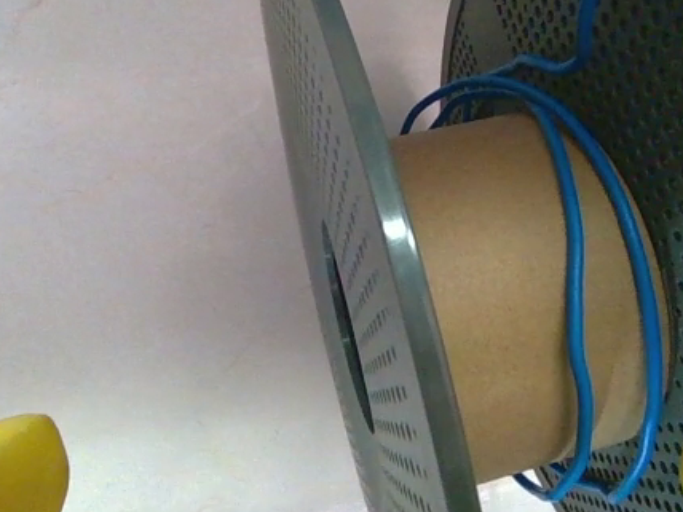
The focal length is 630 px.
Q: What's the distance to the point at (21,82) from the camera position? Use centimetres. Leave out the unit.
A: 23.9
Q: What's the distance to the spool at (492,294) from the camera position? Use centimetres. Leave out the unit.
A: 12.9
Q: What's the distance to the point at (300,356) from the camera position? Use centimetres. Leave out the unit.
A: 26.2
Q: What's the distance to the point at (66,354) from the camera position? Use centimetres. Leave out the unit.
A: 25.0
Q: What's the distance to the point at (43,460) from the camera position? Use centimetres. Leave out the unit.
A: 9.4
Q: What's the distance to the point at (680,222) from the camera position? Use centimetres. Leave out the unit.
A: 11.4
